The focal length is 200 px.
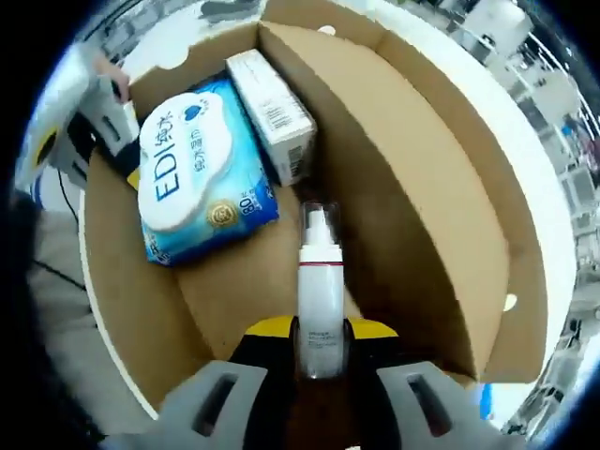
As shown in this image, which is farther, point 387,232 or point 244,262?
point 244,262

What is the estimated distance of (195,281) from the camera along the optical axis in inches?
5.31

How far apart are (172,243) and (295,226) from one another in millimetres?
90

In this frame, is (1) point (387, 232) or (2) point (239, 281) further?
(2) point (239, 281)

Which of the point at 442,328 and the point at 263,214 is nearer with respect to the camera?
the point at 442,328

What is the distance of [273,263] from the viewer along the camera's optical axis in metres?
0.14

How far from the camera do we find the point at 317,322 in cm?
9.6

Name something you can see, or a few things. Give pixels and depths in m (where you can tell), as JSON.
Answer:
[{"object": "white spray bottle", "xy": [321, 292], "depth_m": 0.099}, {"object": "small white carton", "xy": [272, 117], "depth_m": 0.095}, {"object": "open cardboard shoe box", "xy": [441, 216]}]

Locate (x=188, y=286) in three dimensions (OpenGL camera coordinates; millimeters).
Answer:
(-105, -47, -134)

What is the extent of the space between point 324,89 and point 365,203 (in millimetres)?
61

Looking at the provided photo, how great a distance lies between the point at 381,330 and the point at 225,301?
0.11 metres

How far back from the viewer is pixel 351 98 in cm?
7.4

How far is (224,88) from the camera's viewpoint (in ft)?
0.38

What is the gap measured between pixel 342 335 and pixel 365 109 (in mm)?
113

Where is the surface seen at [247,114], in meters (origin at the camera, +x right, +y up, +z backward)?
(-0.051, 0.085, -0.123)

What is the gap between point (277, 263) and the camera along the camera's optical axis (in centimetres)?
14.3

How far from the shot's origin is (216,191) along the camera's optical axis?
9.6 cm

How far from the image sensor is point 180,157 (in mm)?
92
